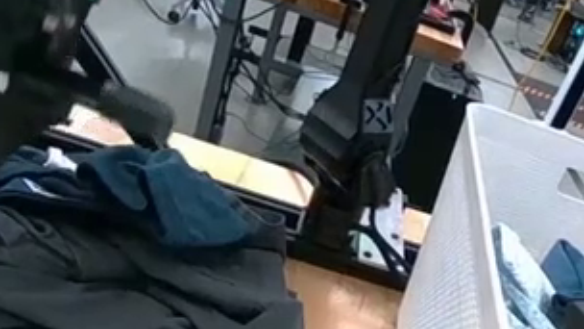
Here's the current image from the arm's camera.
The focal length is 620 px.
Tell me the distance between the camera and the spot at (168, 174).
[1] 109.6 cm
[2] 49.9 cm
[2] 49.9 cm

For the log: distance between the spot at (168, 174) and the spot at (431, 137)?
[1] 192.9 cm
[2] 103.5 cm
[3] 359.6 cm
[1] 192.9 cm

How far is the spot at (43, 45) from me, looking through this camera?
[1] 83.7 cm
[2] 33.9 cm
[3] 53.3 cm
[2] 33.9 cm

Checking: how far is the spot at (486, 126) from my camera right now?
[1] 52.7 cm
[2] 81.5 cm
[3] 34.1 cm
[1] 52.7 cm

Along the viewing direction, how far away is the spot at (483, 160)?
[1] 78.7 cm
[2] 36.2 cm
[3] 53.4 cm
[3] 53.4 cm

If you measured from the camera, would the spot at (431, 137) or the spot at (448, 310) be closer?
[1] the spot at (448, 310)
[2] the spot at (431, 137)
[1] the spot at (448, 310)

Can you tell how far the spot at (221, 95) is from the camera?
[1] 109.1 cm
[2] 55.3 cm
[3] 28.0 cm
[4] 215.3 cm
[4] 215.3 cm

